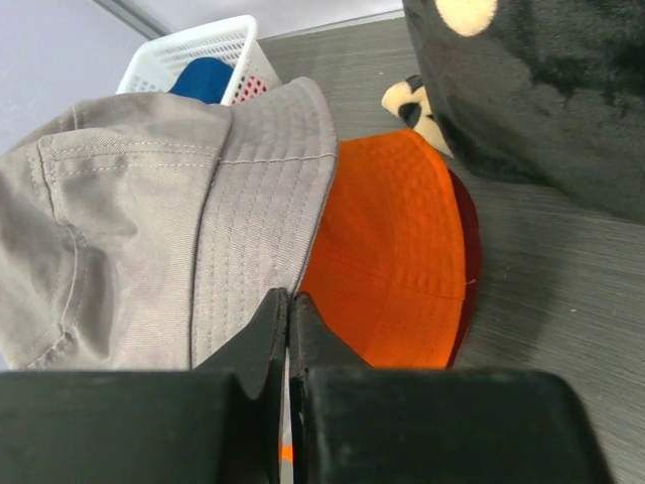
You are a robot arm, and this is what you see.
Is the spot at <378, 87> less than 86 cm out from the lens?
Yes

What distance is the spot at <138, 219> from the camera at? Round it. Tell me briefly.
Around 18 cm.

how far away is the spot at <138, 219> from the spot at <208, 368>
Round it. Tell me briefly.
12 cm

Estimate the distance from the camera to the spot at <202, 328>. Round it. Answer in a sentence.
That's 16 cm.

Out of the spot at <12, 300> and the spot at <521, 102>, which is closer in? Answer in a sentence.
The spot at <12, 300> is closer to the camera.

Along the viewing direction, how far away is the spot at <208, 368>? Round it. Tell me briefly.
Roughly 8 cm from the viewpoint.

